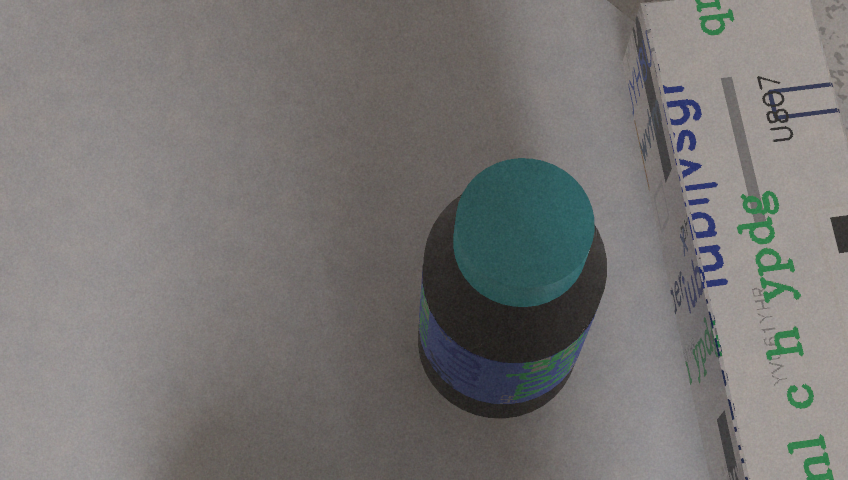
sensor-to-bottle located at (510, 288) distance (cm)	34
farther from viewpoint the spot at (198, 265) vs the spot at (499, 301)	spot at (198, 265)
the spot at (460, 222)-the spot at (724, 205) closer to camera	spot at (460, 222)
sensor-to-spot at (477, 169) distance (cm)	45
